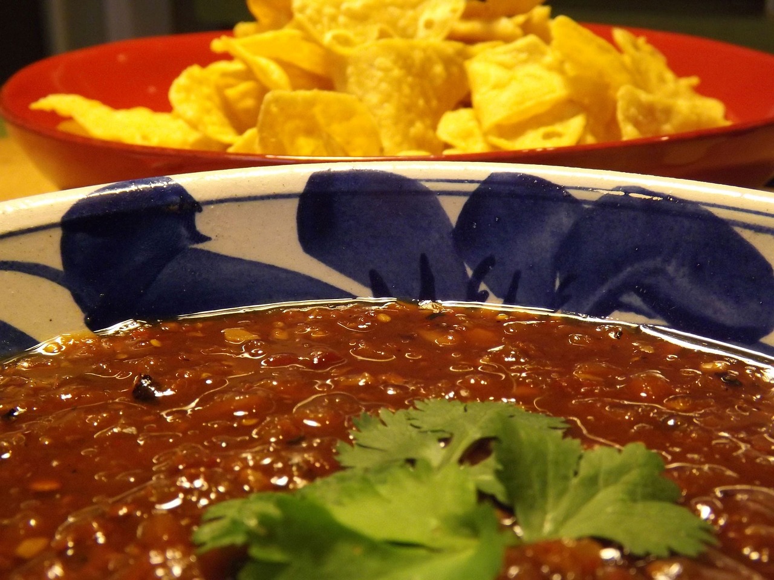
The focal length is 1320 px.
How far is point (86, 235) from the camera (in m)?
0.268
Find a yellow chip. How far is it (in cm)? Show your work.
Position in the image: (127, 123)
Opposite edges: (32, 103), (224, 148)
Size in pixels = √((224 - 32)² + (148 - 103)²) = 197 px
Physical size ≈ 6.0 cm
Distance = focal length · physical size / size in pixels = 1320 · 6.0 / 197 = 40.2 cm
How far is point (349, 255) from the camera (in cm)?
28.4
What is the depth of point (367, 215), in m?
0.283
